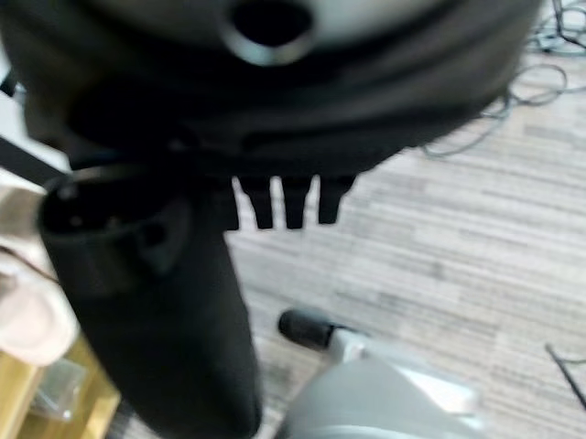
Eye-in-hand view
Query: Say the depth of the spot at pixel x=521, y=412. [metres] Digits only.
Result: 0.462
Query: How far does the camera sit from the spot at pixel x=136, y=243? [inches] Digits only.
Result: 2.6
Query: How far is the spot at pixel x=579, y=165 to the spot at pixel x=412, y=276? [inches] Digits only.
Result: 16.4
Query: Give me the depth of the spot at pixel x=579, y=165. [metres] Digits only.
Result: 0.560
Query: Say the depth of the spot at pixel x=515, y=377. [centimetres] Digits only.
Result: 47.9
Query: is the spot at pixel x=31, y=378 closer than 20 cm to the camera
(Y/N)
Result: N.
